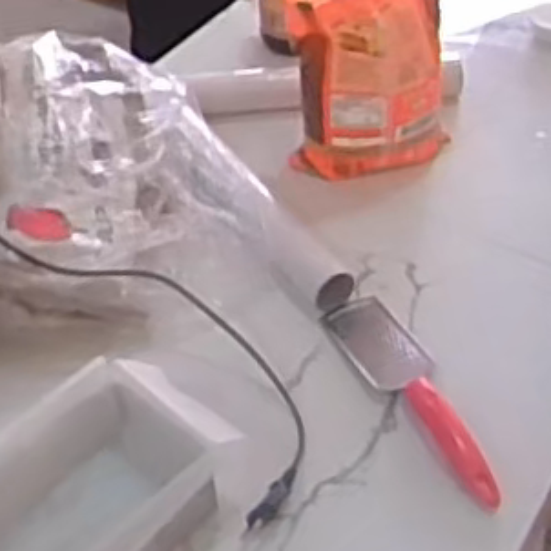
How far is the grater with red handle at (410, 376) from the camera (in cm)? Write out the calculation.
Endpoints: (326, 312), (500, 503)
Actual span ≈ 20.4 cm
Span in pixels = √((500 - 326)² + (503 - 312)²) = 258 px
Focal length ≈ 1040 px
Distance from the camera = focal length · actual span / span in pixels = 1040 · 20.4 / 258 = 82.2 cm
